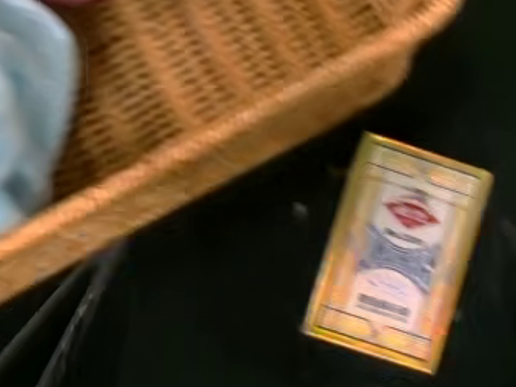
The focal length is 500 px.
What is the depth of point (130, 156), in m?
0.232
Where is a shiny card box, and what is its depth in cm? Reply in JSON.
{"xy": [404, 230], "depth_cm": 22.1}
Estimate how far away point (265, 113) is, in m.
0.176
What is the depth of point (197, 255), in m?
0.237
